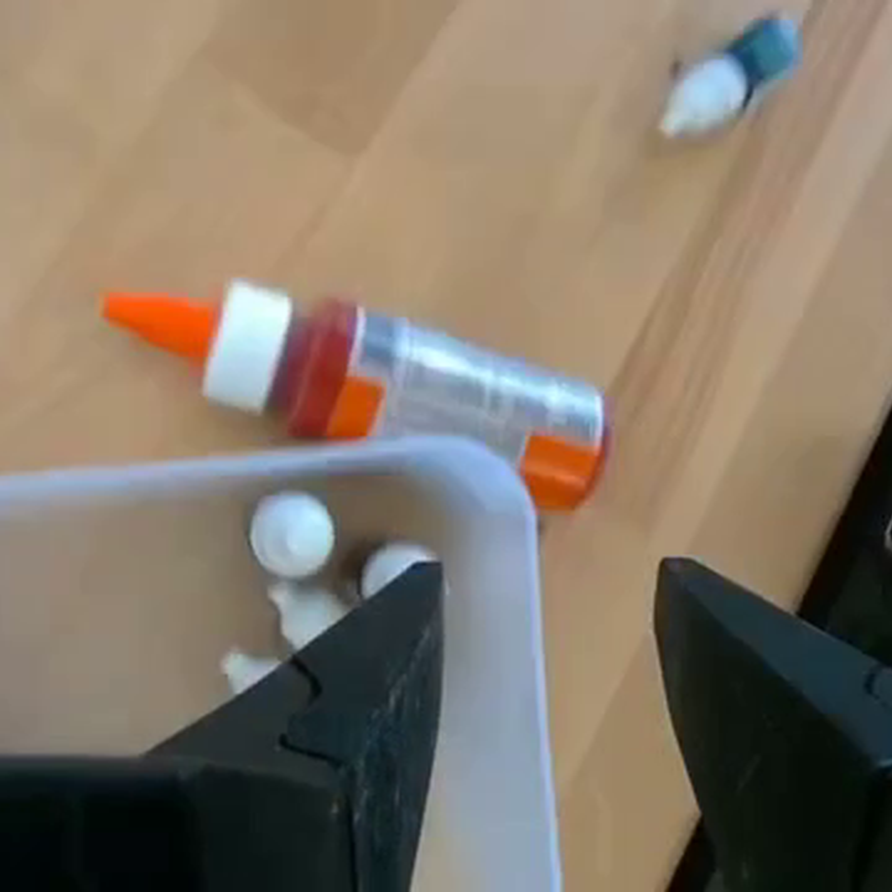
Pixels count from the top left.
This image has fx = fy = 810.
1. Before I do anything, I need to know how wide the white cap near (293, 529) is. Tell me briefly.
1.7 cm, roughly.
2. Could you estimate how far the white cap near (293, 529) is from the camera? Tell me briefly.
16.7 cm from the camera.
